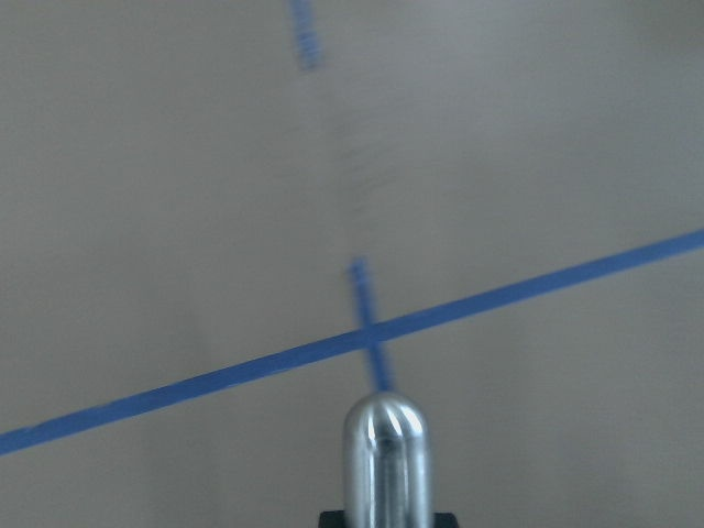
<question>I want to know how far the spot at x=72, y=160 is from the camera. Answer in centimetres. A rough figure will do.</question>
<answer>About 26 centimetres from the camera.</answer>
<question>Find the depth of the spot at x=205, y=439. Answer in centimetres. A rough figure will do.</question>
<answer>The camera is 25 centimetres from the spot at x=205, y=439.</answer>
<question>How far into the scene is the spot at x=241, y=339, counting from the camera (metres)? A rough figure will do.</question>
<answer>It's about 0.26 metres away.</answer>
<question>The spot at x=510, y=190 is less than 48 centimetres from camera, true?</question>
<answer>yes</answer>
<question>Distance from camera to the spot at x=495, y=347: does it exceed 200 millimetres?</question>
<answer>yes</answer>
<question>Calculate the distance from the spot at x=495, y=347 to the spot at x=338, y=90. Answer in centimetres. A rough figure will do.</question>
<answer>Estimated: 16 centimetres.</answer>
